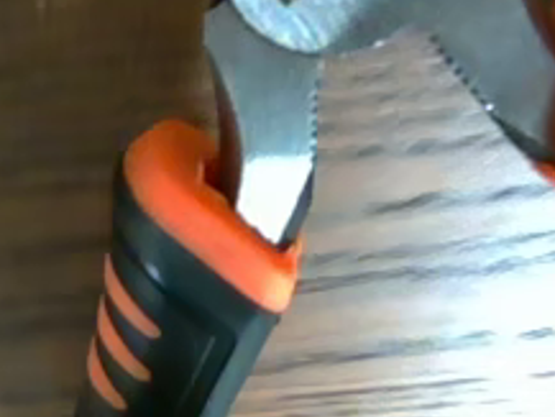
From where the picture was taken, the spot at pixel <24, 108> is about 85 mm away.
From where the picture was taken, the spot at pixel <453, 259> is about 98 mm away.
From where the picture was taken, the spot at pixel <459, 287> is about 100 mm away.
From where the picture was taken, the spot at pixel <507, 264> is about 99 mm away.
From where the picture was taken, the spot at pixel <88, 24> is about 82 mm away.
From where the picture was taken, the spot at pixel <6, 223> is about 91 mm away.
